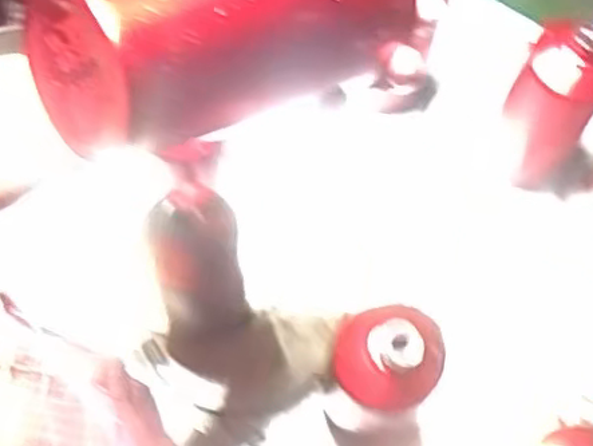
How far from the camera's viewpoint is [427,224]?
2.844 ft

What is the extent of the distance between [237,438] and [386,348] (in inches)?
8.60

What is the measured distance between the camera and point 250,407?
69.6cm

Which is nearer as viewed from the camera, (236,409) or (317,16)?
(317,16)

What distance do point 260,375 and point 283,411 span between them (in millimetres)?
37

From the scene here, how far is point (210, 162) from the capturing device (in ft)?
2.009

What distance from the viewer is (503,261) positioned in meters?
0.820

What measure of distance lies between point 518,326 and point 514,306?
21mm

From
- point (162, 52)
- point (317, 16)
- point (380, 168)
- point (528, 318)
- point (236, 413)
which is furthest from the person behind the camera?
point (380, 168)

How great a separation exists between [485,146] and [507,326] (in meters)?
0.187

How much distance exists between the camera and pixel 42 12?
12.24 inches

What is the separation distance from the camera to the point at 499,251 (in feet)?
2.707

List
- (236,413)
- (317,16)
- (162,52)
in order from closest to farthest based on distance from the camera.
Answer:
(162,52), (317,16), (236,413)

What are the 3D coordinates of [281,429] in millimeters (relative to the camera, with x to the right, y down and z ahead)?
(-13, 179, 716)

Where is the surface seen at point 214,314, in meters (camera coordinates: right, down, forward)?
(-0.066, 0.073, 0.666)

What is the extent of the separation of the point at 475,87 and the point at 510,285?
0.675 feet

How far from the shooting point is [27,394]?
0.321 m

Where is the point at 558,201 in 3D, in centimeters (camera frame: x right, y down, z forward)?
(26.0, -2.1, 80.4)

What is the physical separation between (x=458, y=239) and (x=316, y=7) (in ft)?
1.790

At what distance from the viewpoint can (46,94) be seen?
336 millimetres

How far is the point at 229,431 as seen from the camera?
2.259ft

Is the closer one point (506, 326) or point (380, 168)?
point (506, 326)

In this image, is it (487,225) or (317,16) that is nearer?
(317,16)
